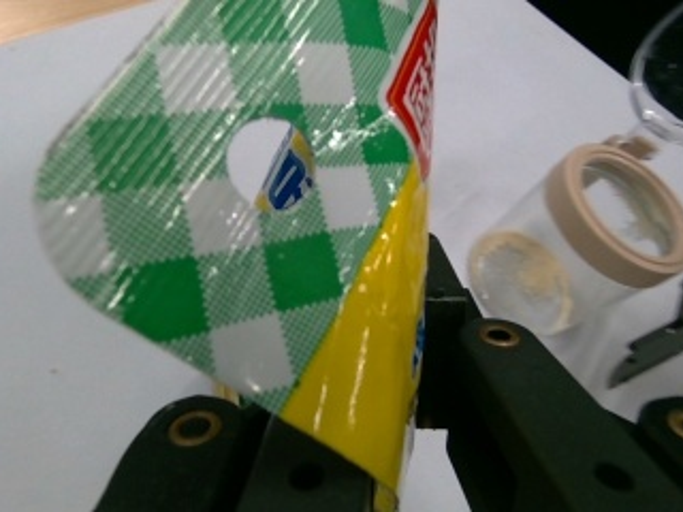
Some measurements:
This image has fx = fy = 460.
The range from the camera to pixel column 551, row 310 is 0.265 metres.
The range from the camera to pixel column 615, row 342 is 0.309 metres.
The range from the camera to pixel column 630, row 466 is 0.050 metres.
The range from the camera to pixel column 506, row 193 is 0.347 metres.
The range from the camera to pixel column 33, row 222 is 0.224 metres.
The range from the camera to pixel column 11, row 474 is 0.175 metres.
